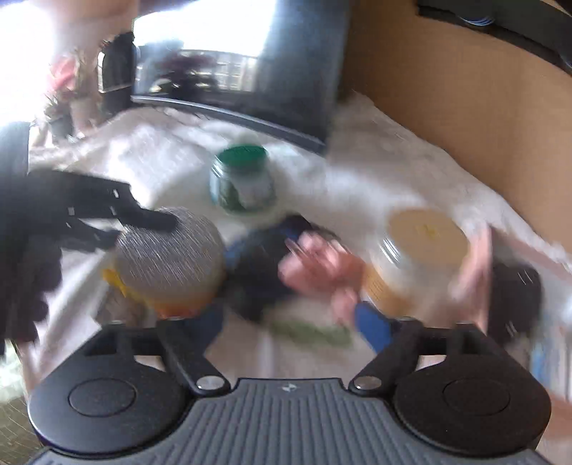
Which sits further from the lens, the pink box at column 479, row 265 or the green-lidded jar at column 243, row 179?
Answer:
The green-lidded jar
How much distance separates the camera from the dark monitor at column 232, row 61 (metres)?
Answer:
0.350 meters
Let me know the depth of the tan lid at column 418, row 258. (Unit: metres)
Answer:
0.162 meters
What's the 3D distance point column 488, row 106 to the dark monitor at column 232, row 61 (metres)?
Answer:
0.388 meters
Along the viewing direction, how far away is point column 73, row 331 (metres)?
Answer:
0.198 meters
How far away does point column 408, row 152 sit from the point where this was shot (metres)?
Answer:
0.317 meters
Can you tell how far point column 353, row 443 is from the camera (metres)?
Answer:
0.038 meters
